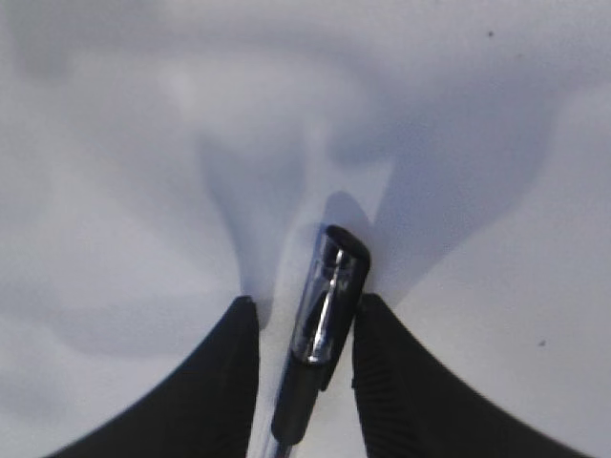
the pen @ (342, 260) lateral position vs fingertips = Right: 0.9cm
the pen @ (342, 260) distance to camera = 10.7cm
Cam-frame TCP up/down to face the pen @ (342, 260) = Up
